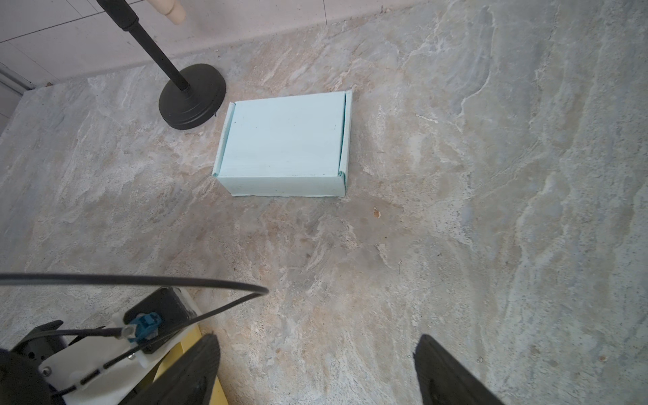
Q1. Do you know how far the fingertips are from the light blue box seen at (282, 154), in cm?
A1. 20 centimetres

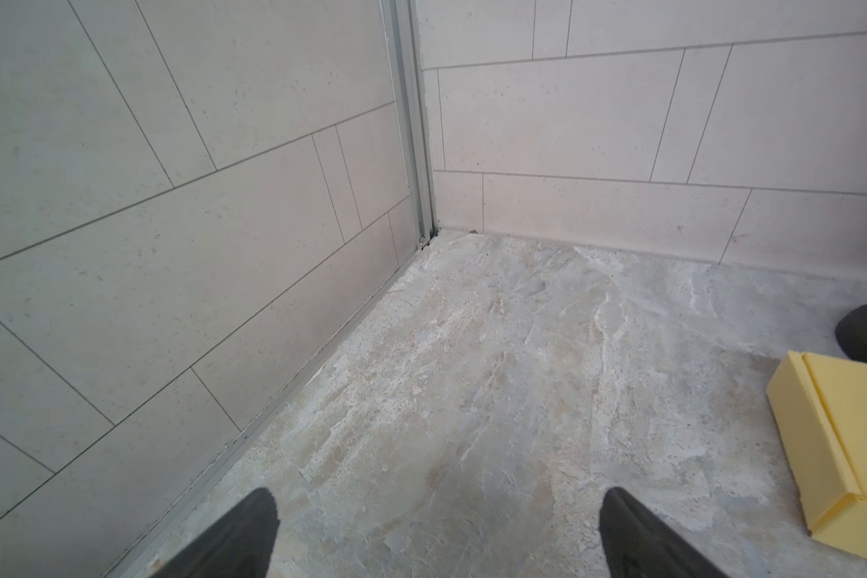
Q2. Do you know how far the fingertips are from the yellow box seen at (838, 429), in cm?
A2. 25 centimetres

